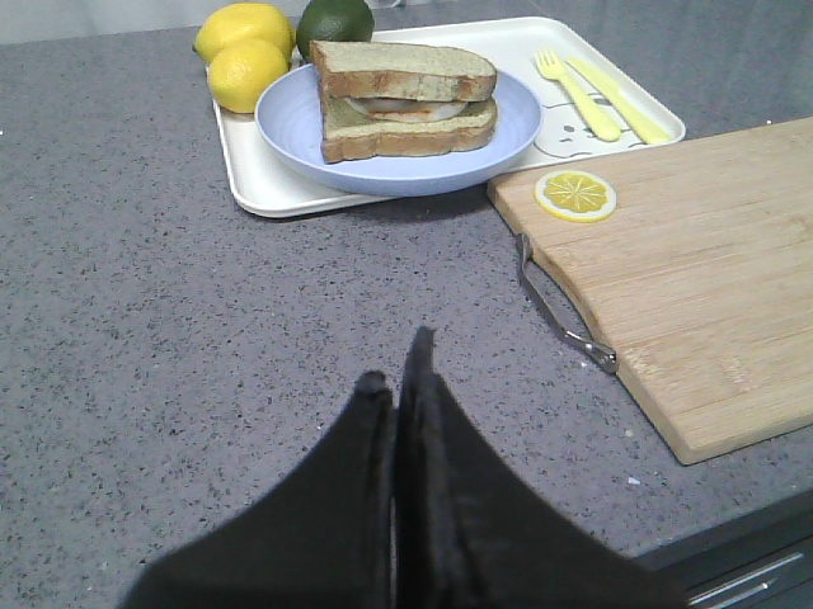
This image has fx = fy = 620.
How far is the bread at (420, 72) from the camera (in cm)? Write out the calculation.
Physical size ~ 13.4 cm
Opposite edges: (317, 68), (496, 75)
Apparent size = sqrt((496 - 317)**2 + (75 - 68)**2) = 179 px
Depth = focal length * physical size / apparent size = 620 * 13.4 / 179 = 46.4 cm
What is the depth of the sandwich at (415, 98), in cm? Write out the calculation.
Physical size ~ 13.5 cm
Opposite edges: (320, 101), (492, 96)
Apparent size = sqrt((492 - 320)**2 + (101 - 96)**2) = 172 px
Depth = focal length * physical size / apparent size = 620 * 13.5 / 172 = 48.7 cm
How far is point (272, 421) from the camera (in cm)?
33.5
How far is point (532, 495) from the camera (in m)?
0.079
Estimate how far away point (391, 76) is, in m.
0.448
